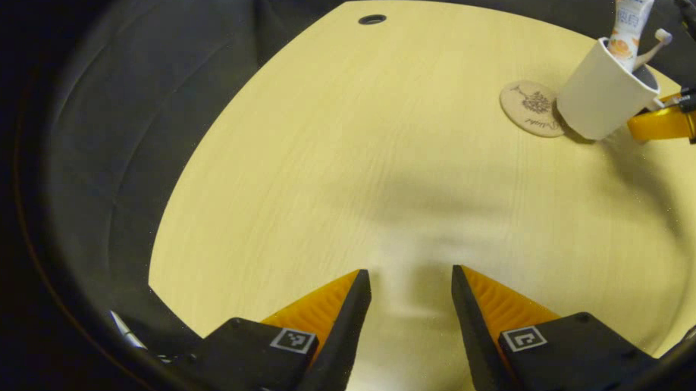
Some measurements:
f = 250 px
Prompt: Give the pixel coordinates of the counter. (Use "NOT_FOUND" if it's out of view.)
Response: column 372, row 181

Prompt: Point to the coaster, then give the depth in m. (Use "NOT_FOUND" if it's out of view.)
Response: column 533, row 108, 0.206 m

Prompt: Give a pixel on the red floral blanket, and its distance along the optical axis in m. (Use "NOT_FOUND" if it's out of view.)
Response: NOT_FOUND

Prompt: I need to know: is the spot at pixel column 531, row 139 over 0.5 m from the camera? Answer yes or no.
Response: No.

